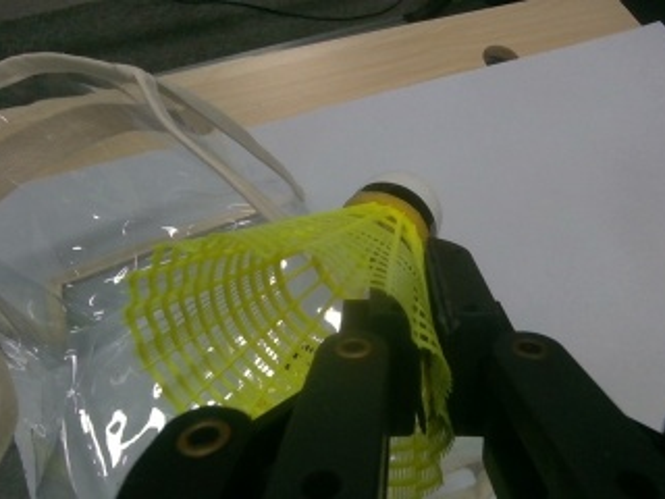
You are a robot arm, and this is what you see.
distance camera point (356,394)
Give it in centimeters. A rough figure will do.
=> approximately 6 centimeters
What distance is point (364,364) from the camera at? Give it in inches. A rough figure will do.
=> approximately 3 inches
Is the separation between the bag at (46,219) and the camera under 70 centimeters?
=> yes
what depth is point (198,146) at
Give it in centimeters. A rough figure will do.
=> approximately 19 centimeters
